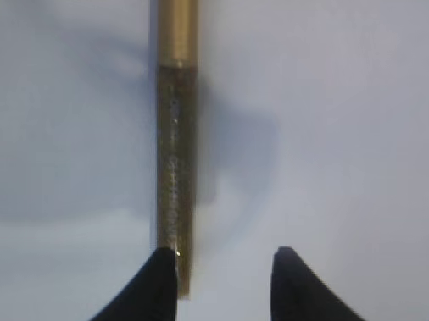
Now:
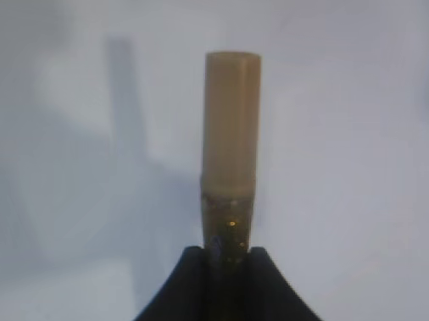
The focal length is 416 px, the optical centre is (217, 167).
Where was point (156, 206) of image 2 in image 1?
[95, 87]
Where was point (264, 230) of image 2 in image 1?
[248, 105]
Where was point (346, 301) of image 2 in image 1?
[362, 182]
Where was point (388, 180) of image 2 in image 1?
[426, 11]
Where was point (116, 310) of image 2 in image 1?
[75, 219]
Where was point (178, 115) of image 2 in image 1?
out of view
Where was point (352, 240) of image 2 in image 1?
[370, 105]
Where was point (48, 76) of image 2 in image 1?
out of view
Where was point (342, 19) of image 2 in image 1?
out of view
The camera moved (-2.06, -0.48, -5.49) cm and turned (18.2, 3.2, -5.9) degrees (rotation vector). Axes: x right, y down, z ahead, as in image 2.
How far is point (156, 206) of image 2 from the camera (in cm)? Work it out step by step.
In image 1: (95, 87)
Lens distortion: small
Without the rotation = (95, 87) rotated by (-18.2, -3.2, 5.9) degrees = (73, 207)
Shift in x = 73 - 156 = -83 px
Pixels from centre = 73 - 217 = -144 px
Depth = (focal length * move right - pixels from centre * move ahead) / shift = (416 * (-2.06) - (-144) * (-5.49)) / (-83) = (-856.96 - 790.56) / (-83) = -1647.52 / (-83) = 19.8 cm
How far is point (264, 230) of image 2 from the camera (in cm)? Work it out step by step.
In image 1: (248, 105)
Lens distortion: small
Without the rotation = (248, 105) rotated by (-18.2, -3.2, 5.9) degrees = (224, 240)
Shift in x = 224 - 264 = -40 px
Pixels from centre = 224 - 217 = 7 px
Depth = (focal length * move right - pixels from centre * move ahead) / shift = (416 * (-2.06) - 7 * (-5.49)) / (-40) = (-856.96 - (-38.43)) / (-40) = -818.53 / (-40) = 20.5 cm
